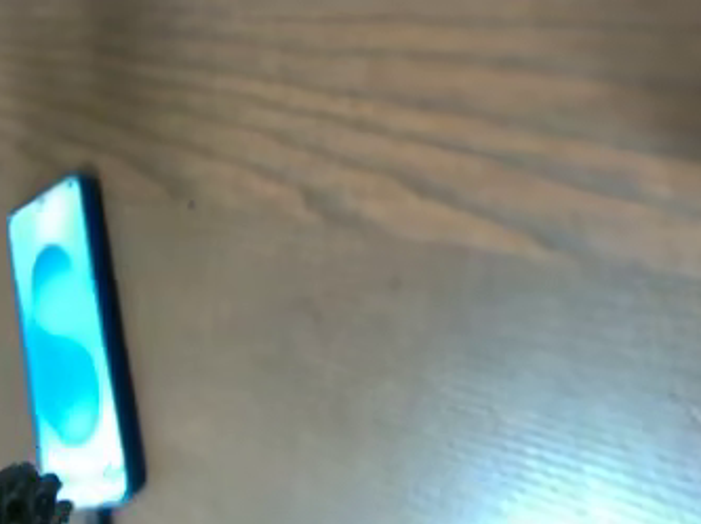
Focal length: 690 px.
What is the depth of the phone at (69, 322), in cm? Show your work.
True span ≈ 15.9 cm
Endpoints: (49, 188), (98, 506)
Span in the image = sqrt((98 - 49)^2 + (506 - 188)^2) = 322 px
Distance from the camera = focal length * true span / span in the image = 690 * 15.9 / 322 = 34.1 cm
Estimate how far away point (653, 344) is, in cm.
19.0
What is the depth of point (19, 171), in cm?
38.1
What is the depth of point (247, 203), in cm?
28.0
